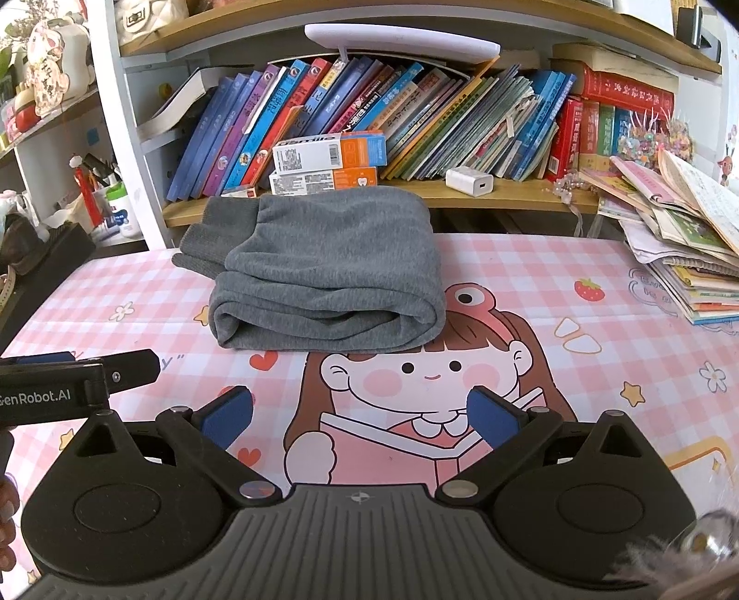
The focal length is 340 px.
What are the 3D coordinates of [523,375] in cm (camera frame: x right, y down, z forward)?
(13.0, 5.3, 24.3)

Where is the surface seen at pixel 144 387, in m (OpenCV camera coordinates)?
(-0.193, 0.073, 0.265)

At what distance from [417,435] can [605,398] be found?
6.10 inches

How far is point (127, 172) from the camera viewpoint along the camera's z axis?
40.1 cm

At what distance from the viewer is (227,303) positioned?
256 millimetres

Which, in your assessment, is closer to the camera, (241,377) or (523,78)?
(241,377)

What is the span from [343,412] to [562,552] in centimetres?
20.9

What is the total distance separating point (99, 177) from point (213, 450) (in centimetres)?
81.5

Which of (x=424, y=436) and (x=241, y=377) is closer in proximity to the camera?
(x=424, y=436)

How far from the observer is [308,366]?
10.77 inches

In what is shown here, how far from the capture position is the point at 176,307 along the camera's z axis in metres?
0.356

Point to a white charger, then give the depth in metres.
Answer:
[469, 180], 0.407 metres

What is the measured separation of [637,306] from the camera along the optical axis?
0.932 ft

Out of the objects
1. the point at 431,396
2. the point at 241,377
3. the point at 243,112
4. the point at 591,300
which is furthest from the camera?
the point at 243,112

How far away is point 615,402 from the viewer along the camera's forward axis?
0.206 m

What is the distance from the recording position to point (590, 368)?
23.7 cm

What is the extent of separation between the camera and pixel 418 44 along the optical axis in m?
0.288

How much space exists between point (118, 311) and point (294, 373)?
0.273 m
